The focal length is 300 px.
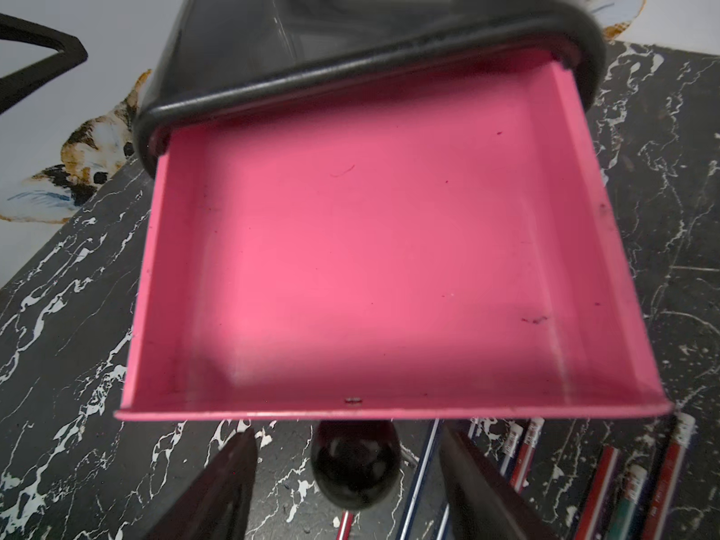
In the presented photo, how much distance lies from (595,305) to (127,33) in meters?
0.596

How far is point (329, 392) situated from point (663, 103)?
395 mm

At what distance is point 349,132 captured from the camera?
15.8 centimetres

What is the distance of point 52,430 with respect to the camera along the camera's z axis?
0.269m

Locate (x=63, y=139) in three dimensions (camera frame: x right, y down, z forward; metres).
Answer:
(-0.409, -0.167, 0.404)

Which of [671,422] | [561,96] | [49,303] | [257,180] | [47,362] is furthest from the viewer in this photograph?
[49,303]

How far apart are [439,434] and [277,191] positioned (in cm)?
18.5

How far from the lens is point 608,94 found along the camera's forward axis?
1.030 ft

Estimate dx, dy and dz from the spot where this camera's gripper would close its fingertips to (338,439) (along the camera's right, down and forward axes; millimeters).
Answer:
(-4, -1, 2)

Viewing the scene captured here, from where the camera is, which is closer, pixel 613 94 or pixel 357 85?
pixel 357 85

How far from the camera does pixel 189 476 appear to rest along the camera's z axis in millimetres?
232

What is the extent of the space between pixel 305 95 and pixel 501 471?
23.0 centimetres

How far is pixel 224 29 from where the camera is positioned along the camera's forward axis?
0.443ft

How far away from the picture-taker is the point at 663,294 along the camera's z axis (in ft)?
0.751

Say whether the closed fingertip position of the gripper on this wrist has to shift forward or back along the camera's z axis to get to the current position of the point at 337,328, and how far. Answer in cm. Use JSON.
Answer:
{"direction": "forward", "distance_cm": 3.9}

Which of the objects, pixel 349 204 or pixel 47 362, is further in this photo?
pixel 47 362

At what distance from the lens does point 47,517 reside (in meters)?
0.238

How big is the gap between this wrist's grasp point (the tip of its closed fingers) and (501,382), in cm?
6.2

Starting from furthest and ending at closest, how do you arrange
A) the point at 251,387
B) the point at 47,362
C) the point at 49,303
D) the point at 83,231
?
the point at 83,231
the point at 49,303
the point at 47,362
the point at 251,387

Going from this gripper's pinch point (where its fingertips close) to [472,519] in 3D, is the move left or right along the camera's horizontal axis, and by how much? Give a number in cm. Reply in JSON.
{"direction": "right", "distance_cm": 3.3}

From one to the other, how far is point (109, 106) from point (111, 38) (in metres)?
0.082

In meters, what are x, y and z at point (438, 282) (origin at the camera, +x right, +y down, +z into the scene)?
(0.033, 0.005, 0.131)

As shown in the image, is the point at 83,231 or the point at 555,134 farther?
the point at 83,231

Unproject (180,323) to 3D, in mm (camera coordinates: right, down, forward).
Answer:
(-82, 23, 135)

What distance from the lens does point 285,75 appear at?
0.363 ft

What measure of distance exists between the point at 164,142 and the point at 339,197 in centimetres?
8.2

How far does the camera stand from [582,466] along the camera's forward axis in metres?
0.195
